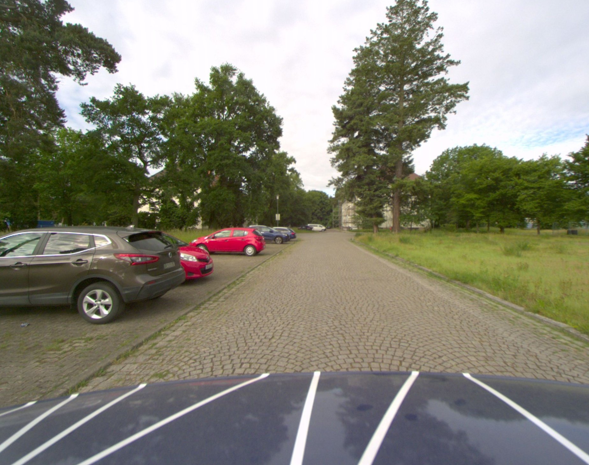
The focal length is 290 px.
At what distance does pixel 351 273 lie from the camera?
32.2ft

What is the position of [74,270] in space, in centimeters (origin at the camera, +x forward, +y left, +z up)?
(492, 343, -60)

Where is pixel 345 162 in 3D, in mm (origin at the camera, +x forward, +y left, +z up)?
(37747, -6935, 9276)

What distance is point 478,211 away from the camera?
124 feet

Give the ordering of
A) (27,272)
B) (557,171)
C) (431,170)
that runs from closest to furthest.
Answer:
1. (27,272)
2. (557,171)
3. (431,170)

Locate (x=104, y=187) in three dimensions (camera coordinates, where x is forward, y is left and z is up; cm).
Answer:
(3203, 1961, 468)

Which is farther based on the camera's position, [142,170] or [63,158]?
[63,158]

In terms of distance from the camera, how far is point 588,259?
11246mm

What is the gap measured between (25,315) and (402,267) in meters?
10.9

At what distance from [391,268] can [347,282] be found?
11.4ft

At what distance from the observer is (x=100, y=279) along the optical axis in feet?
16.0

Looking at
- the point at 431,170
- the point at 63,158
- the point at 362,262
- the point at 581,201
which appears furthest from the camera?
the point at 431,170

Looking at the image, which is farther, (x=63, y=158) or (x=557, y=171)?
(x=63, y=158)

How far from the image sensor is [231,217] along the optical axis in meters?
63.5

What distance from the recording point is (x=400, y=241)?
66.2 ft

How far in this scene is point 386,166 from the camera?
126ft

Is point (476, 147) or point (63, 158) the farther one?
point (476, 147)

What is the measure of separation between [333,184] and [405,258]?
99.3 feet

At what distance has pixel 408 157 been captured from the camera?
35.4 metres

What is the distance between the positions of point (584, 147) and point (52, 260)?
122 ft

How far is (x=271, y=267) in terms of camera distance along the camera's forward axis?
1217 cm

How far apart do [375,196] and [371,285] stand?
29.6 m

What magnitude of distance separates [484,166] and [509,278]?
3943 cm
